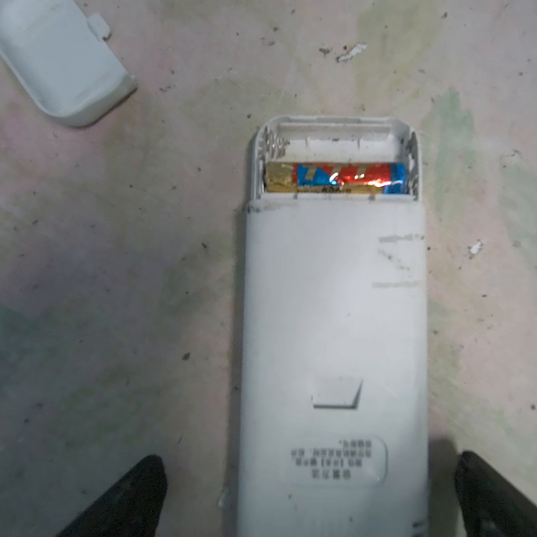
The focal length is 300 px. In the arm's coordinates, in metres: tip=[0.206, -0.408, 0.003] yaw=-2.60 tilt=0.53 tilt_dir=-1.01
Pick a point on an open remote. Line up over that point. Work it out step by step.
Open remote: pixel (334, 334)
Where the gripper would land: (303, 468)
Error right in the picture ~ 0.008 m
Error up in the picture ~ 0.039 m
Picture right, in the arm's axes = (cos(yaw), sin(yaw)) = (cos(-2.60), sin(-2.60)) = (-0.857, -0.516)
Picture up, in the arm's axes = (-sin(yaw), cos(yaw)) = (0.516, -0.857)
Move = error right * picture right + error up * picture up = 0.008 * (-0.857, -0.516) + 0.039 * (0.516, -0.857) = (0.013, -0.038) m
Goal = tip + move = (0.206, -0.408) + (0.013, -0.038) = (0.219, -0.446) m
Distance to move = sqrt(0.013**2 + (-0.038)**2) = 0.040 m
Lined up already (within 0.02 m)? 0.040 >= 0.02, so no
